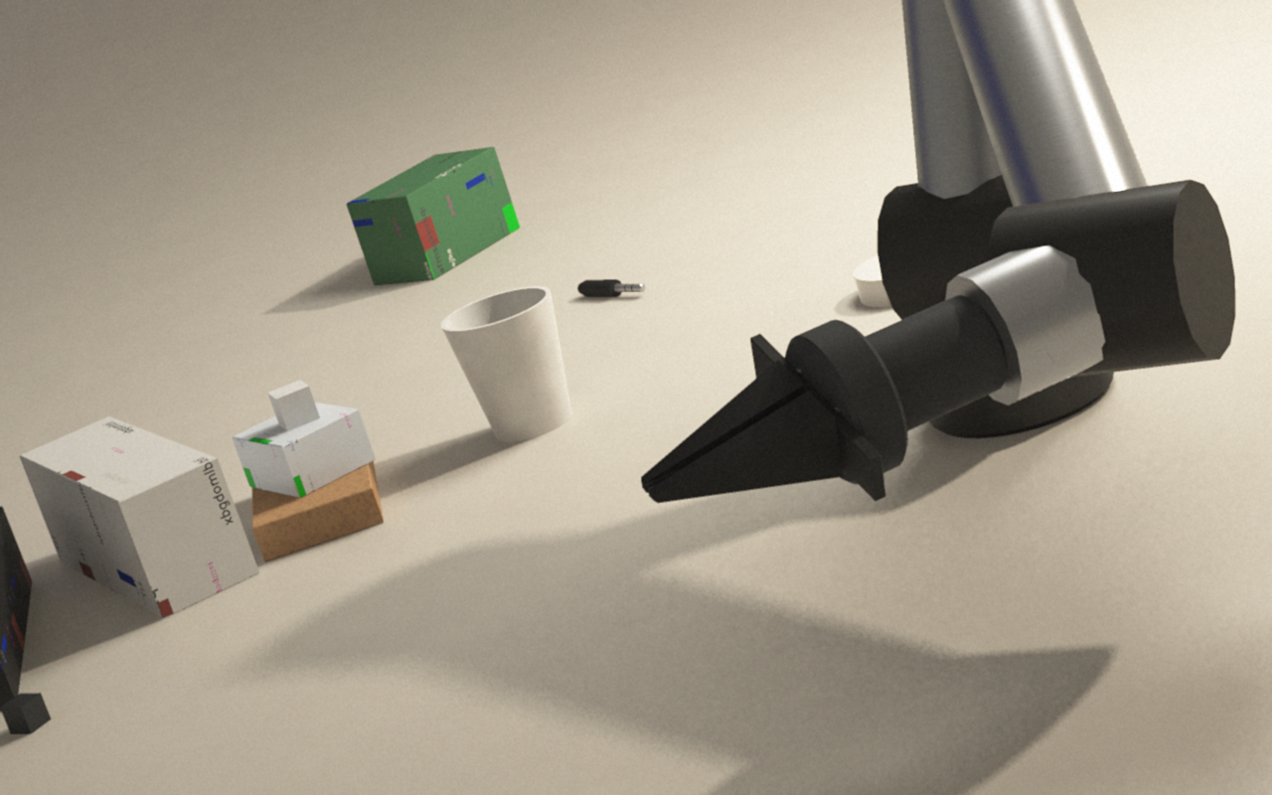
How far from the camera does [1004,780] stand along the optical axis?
3.711 ft

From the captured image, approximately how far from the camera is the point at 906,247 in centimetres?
150.5

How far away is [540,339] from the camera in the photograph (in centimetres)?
174.6

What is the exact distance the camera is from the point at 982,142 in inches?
59.07

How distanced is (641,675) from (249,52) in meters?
2.636

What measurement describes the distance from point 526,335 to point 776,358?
53.3cm

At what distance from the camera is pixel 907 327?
3.962ft

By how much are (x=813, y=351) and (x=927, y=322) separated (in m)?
0.058

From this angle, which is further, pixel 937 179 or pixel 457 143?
pixel 457 143

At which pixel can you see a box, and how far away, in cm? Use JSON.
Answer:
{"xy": [140, 515], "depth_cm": 162.8}

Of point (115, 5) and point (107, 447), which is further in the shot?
point (115, 5)

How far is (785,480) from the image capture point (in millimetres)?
1190

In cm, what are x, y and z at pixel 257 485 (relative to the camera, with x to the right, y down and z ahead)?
(-24.3, 5.6, 175.1)

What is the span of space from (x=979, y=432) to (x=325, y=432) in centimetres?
43.5

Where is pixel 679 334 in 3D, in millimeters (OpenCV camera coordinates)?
(30, -44, 1888)

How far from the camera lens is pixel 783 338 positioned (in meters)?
1.807

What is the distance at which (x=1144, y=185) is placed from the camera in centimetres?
126.7
